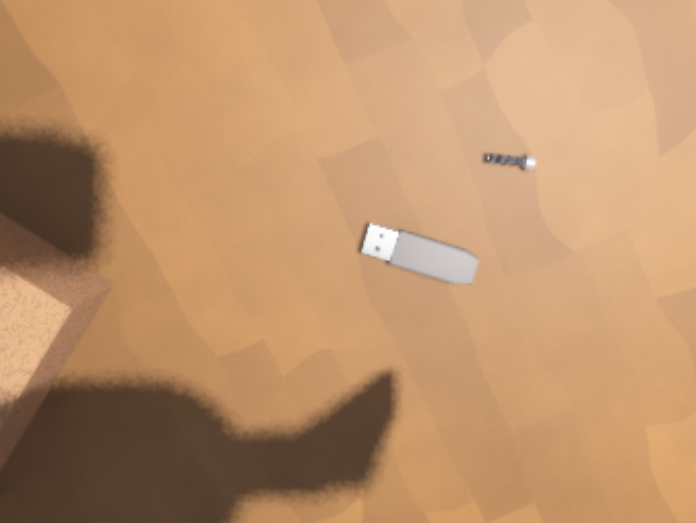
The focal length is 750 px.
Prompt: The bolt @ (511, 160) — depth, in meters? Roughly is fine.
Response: The bolt @ (511, 160) sits about 0.28 meters away.

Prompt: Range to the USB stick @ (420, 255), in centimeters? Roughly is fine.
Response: 29 centimeters from the camera.

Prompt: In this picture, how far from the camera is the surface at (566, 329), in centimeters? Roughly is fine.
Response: 30 centimeters from the camera.

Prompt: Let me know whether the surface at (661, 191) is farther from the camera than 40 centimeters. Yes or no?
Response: no

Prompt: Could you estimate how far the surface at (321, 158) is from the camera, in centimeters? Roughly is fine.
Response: About 29 centimeters from the camera.

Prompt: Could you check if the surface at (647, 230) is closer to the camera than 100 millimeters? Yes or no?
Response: no

